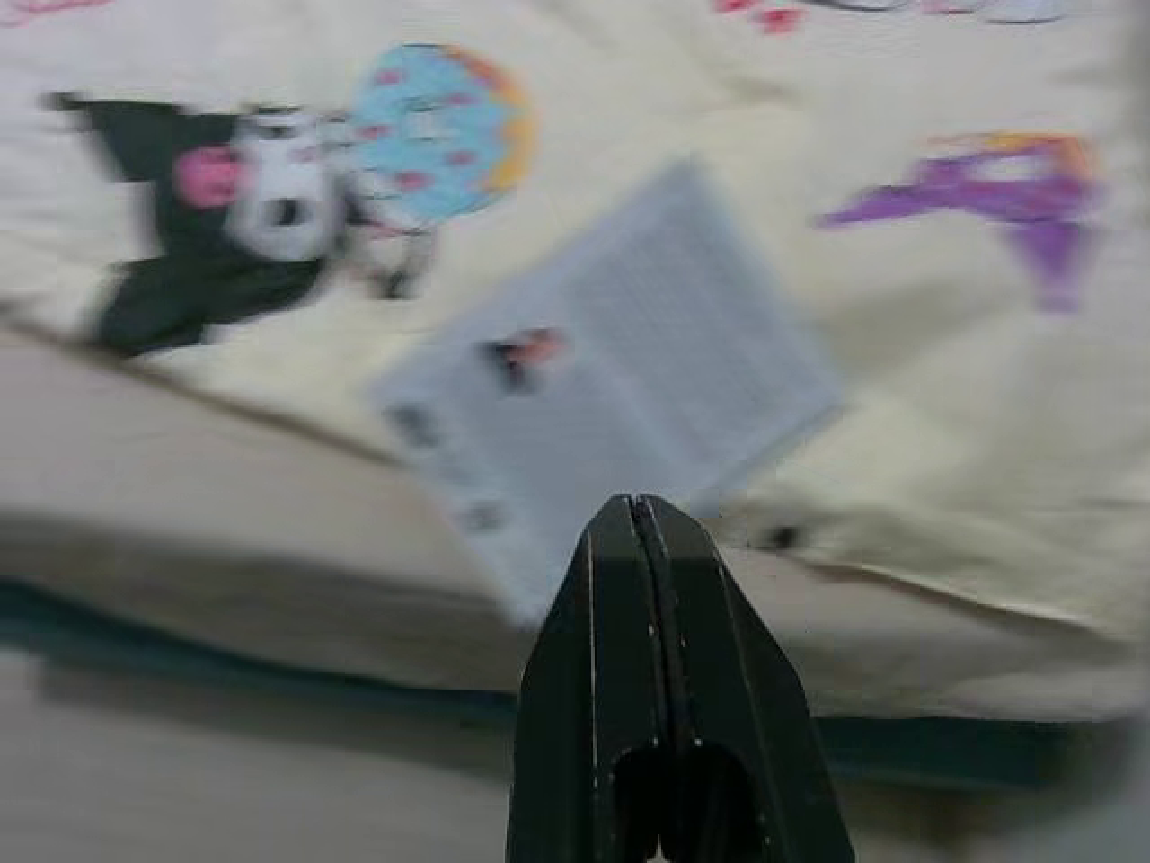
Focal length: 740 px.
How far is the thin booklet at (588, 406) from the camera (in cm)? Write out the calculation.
Physical size: about 19.9 cm
Edges: (441, 504), (774, 283)
Size in the image = sqrt((774 - 441)^2 + (504 - 283)^2) = 400 px
Depth = focal length * physical size / size in the image = 740 * 19.9 / 400 = 36.8 cm
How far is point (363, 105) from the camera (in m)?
0.471
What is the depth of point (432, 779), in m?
0.787
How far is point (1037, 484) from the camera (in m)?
0.351
